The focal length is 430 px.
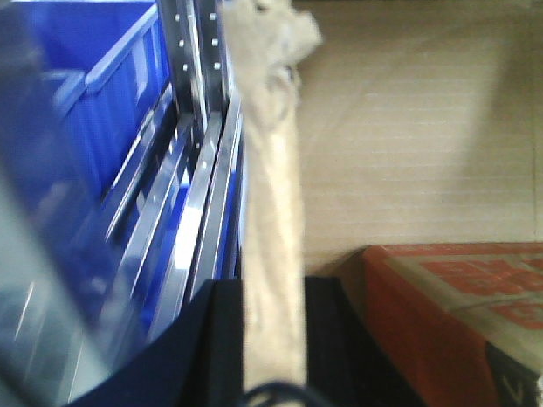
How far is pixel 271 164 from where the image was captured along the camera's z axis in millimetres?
79

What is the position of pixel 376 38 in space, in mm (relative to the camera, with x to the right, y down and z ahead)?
(62, -97, 251)

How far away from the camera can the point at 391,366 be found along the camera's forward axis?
0.265 ft

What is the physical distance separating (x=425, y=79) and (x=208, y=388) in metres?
0.234

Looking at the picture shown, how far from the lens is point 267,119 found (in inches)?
3.06

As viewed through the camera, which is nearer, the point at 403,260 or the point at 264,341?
the point at 264,341

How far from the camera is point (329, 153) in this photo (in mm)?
263

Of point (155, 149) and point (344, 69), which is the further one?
point (155, 149)

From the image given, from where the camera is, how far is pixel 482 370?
0.497 feet

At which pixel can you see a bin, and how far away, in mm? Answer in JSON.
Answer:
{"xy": [83, 106], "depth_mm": 568}

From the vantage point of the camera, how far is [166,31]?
688 millimetres

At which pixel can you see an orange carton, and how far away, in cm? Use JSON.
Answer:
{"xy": [466, 315], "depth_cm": 16.7}

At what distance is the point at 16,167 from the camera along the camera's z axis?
130 millimetres

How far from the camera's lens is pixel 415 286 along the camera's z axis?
0.210 metres

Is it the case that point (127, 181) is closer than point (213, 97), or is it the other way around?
point (127, 181)

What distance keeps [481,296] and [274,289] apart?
0.141 metres

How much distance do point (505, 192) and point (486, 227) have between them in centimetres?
2.4

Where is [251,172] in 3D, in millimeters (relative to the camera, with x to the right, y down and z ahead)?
(-4, -6, 80)

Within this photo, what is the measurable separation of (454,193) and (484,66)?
0.078 metres
